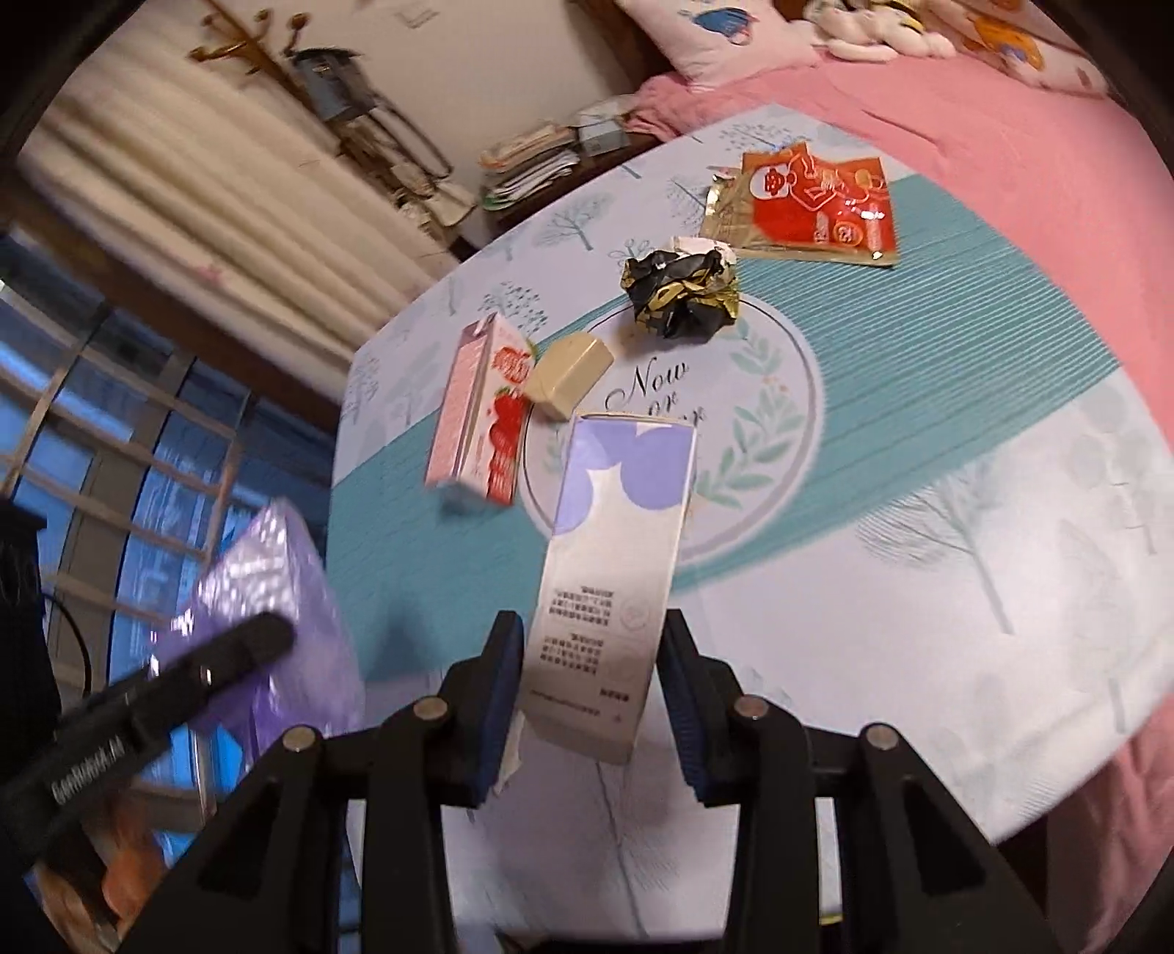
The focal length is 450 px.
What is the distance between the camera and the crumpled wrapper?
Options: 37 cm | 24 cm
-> 24 cm
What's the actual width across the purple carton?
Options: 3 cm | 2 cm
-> 3 cm
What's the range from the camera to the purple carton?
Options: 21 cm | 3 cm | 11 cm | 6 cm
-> 11 cm
